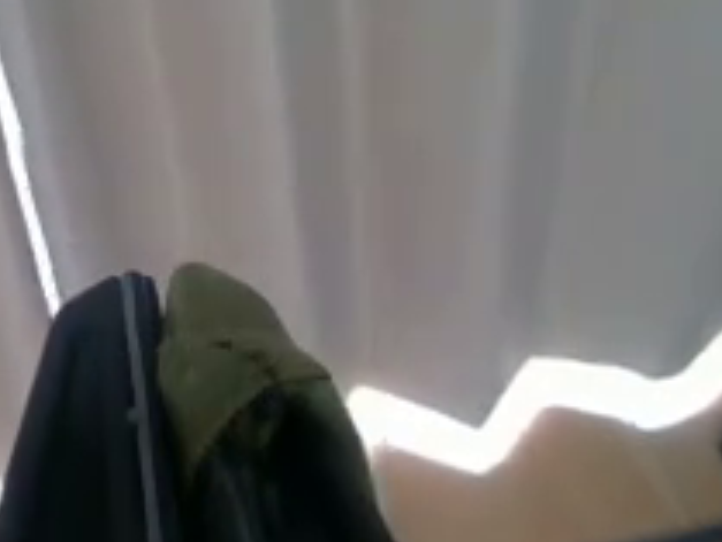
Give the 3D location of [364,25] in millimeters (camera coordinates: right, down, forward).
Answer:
(-4, -182, 882)

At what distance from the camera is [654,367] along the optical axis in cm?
122.9

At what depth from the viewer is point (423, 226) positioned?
1027 mm

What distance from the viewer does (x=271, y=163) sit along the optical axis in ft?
3.038

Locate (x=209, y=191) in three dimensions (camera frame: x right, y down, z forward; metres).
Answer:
(-0.127, -0.066, 0.933)

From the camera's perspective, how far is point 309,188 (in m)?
0.951

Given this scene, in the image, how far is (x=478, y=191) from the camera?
3.329 feet

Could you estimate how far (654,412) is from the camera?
1249 mm

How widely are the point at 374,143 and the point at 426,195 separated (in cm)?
7.7

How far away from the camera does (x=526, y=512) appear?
116.0cm

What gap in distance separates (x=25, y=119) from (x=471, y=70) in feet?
1.140

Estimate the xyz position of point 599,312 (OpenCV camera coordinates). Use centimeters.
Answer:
(21.4, 4.1, 115.9)

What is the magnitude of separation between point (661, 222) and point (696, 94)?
13.2 cm

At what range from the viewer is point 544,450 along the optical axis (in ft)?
3.988

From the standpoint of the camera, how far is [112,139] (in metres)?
0.867
